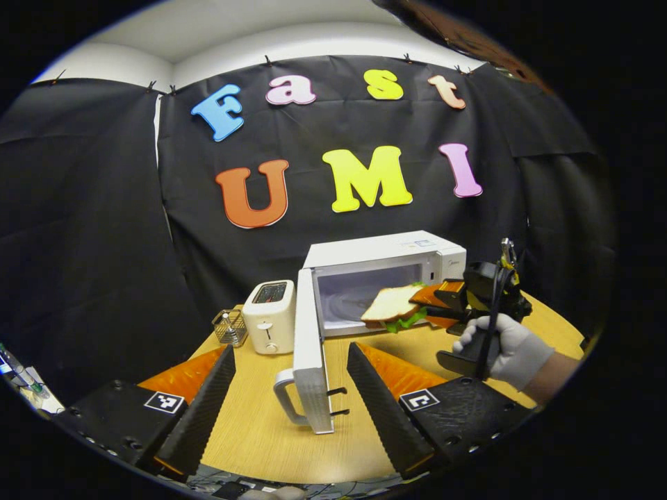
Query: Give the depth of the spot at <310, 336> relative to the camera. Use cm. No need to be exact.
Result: approx. 22 centimetres
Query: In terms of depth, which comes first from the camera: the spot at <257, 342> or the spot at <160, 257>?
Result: the spot at <257, 342>
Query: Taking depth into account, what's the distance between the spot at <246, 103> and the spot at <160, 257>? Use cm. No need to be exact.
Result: approx. 83 centimetres
